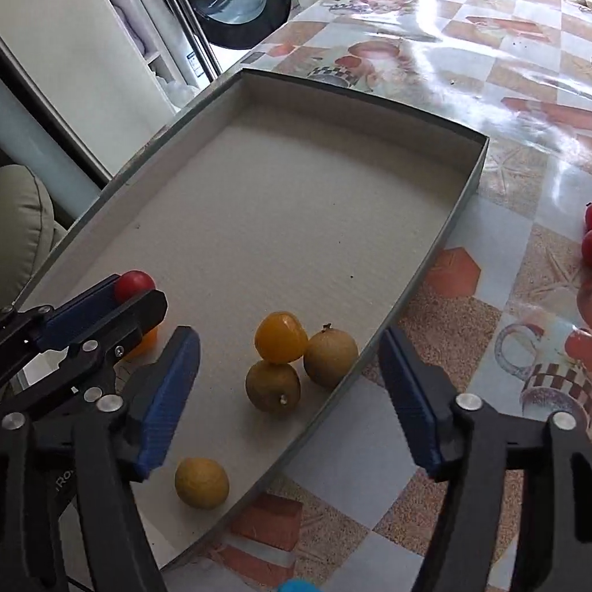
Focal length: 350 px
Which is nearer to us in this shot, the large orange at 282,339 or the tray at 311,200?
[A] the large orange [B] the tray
[A] the large orange
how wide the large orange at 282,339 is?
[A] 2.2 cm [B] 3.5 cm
[A] 2.2 cm
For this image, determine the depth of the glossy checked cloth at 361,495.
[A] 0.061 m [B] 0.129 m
[B] 0.129 m
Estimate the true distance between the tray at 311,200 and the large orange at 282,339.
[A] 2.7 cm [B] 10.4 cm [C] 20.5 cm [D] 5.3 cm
[B] 10.4 cm
